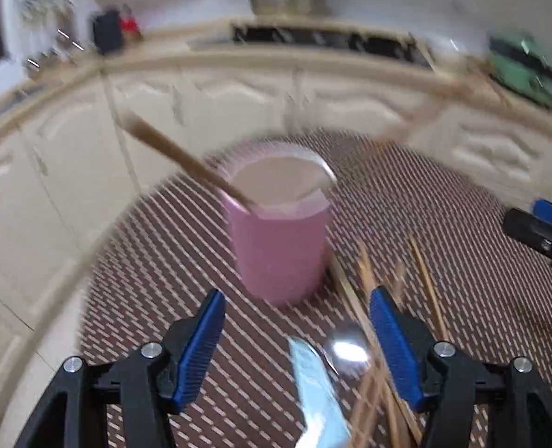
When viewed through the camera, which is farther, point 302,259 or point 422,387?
point 302,259

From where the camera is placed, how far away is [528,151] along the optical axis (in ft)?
1.84

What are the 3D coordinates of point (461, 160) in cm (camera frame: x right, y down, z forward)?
(52.5, -18.1, 68.0)

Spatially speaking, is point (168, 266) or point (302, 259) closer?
point (302, 259)

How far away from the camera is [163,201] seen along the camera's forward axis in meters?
0.36

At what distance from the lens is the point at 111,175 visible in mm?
1111

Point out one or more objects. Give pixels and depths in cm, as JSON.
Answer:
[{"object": "spoon", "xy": [347, 351], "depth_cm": 21.5}, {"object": "pink cup", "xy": [277, 235], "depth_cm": 19.7}, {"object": "pale knife", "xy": [317, 389], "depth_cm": 19.1}, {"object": "dotted counter", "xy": [457, 244], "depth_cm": 29.5}]

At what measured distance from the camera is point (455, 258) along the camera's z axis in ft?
0.92

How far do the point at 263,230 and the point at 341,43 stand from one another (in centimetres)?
84.3

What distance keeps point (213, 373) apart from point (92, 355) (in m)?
0.12

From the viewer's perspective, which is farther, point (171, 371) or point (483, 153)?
point (483, 153)

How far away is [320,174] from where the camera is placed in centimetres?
22.1

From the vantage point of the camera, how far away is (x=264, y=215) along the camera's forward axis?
186 millimetres

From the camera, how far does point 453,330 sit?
0.721 feet

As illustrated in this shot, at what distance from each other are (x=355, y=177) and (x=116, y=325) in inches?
13.68

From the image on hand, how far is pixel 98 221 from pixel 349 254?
1180 millimetres

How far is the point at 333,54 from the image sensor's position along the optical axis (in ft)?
2.15

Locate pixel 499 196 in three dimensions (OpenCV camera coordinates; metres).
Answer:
(0.693, -0.085, 0.693)
